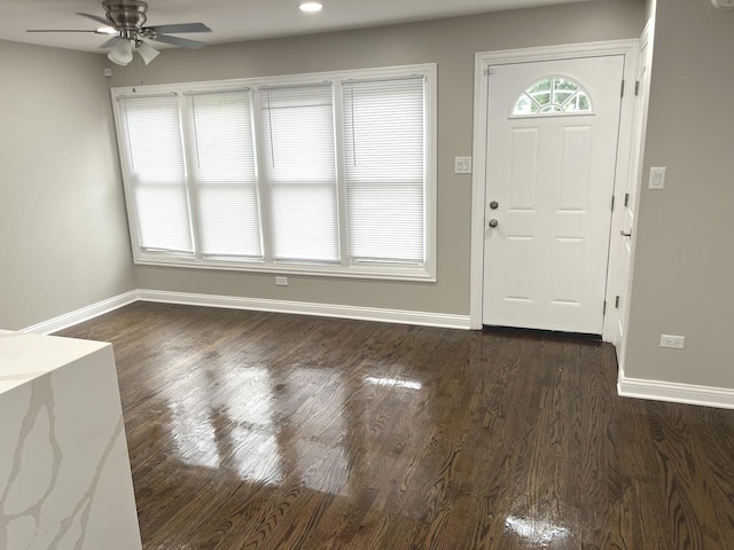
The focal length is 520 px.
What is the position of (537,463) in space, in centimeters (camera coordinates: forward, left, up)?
(254, -83, -92)

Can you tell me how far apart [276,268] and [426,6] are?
101 inches

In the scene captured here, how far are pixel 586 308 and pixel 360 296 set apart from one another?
1.87 m

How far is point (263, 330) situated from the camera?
178 inches

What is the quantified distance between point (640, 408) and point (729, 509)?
858 mm

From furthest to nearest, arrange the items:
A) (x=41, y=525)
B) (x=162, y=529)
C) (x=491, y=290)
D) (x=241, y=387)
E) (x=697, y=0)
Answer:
(x=491, y=290), (x=241, y=387), (x=697, y=0), (x=162, y=529), (x=41, y=525)

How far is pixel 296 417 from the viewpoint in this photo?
3.03m

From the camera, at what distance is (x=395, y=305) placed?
4.57 metres

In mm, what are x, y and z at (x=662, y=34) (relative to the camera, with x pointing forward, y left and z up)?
(2715, -1535, 1249)

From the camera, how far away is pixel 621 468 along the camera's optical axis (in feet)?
8.11

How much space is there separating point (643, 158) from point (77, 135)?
4589mm

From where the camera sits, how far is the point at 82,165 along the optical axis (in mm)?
4812

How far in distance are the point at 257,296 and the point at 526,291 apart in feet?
8.23

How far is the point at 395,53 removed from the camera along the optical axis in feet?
13.3

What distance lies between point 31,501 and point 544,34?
3.87 m

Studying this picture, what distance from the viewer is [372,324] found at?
15.0 ft

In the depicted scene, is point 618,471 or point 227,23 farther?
point 227,23

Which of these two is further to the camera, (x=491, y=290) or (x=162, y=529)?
(x=491, y=290)

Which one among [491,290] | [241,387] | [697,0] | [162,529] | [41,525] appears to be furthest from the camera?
[491,290]

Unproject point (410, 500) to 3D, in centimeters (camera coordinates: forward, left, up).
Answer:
(229, -19, -99)

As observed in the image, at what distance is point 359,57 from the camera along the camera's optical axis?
4148 millimetres

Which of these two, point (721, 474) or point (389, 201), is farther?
point (389, 201)

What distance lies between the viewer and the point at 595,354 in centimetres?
378
